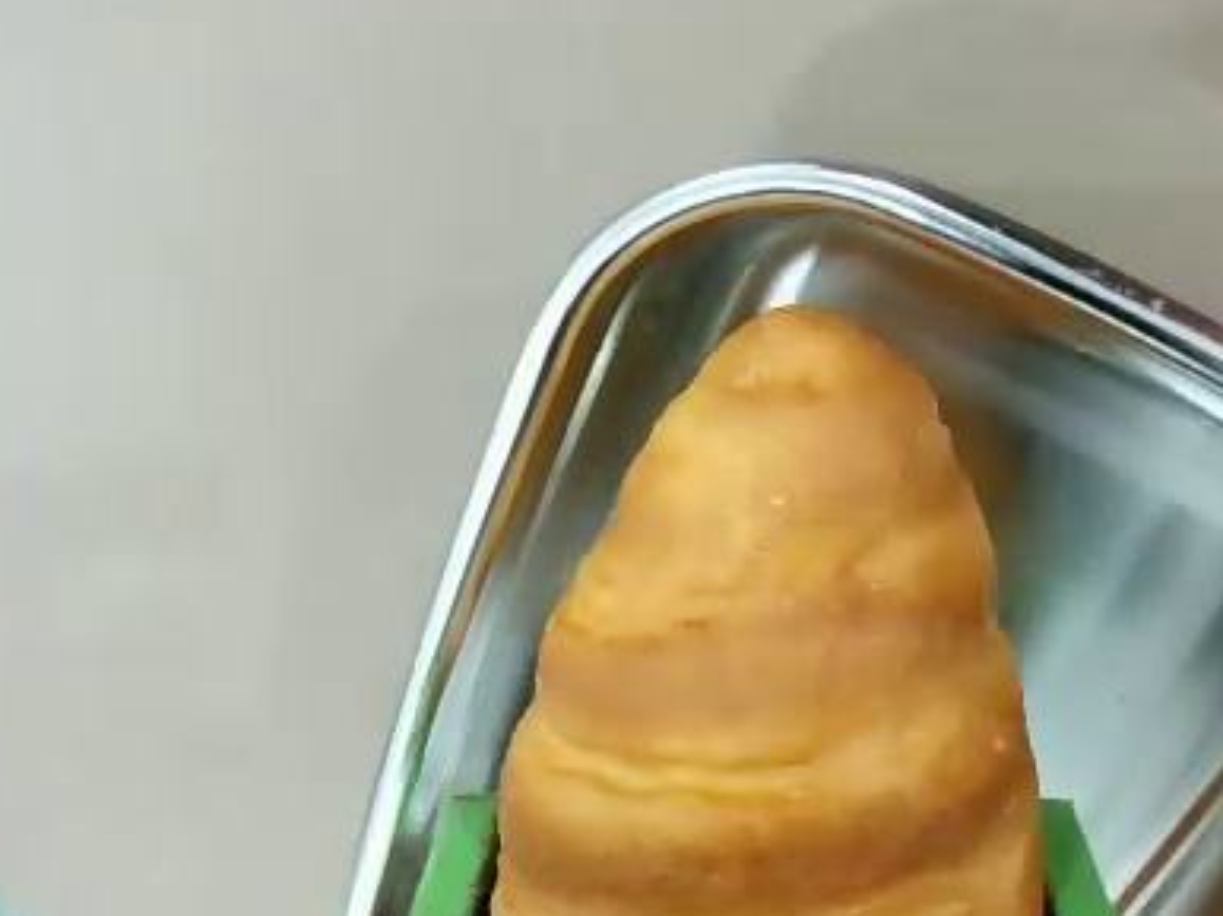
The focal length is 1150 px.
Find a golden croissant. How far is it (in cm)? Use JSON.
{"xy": [774, 882], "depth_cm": 10.1}
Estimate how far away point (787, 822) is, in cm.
10.1
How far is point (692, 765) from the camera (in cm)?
10.3
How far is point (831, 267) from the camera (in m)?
0.159
